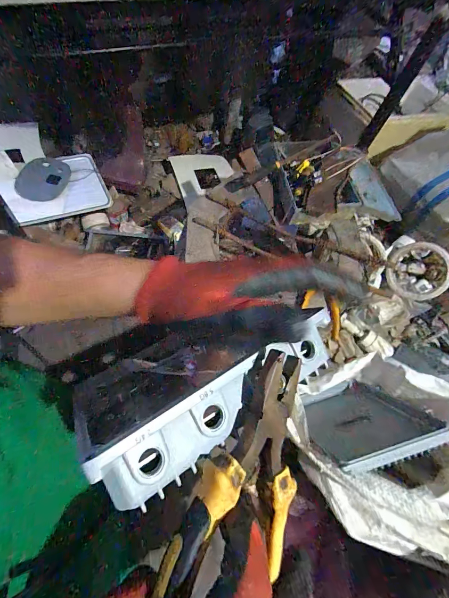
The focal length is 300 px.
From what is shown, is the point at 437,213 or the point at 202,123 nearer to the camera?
the point at 437,213

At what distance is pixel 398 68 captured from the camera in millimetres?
863

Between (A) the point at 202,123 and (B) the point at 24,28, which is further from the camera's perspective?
(A) the point at 202,123

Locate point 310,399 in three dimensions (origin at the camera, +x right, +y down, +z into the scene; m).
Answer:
(0.203, 0.241, 0.827)

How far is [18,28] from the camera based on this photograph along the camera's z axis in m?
0.361

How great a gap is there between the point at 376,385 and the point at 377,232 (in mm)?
577

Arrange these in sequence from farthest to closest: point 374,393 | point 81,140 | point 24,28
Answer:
point 81,140 > point 374,393 > point 24,28

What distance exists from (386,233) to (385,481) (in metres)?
0.807

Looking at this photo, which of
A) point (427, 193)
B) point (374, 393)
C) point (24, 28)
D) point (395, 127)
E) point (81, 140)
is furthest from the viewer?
point (395, 127)

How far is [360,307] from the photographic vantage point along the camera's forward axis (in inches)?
39.31

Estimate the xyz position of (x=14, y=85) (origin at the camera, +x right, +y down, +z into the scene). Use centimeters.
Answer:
(-38.1, -38.7, 46.2)

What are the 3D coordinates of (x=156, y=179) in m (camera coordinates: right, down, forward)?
(-0.278, -0.480, 1.108)

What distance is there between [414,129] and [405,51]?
1.157 feet

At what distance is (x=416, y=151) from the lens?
0.979 m

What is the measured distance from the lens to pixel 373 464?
0.555 m

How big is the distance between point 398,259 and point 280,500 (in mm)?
982

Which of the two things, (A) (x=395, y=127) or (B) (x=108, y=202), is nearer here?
(B) (x=108, y=202)

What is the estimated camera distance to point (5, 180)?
2.674ft

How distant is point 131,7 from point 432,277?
3.642ft

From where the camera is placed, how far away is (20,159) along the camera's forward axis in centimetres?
88.0

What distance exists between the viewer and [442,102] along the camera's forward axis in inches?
48.31

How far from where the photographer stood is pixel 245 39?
26.67 inches

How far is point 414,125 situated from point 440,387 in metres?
0.943
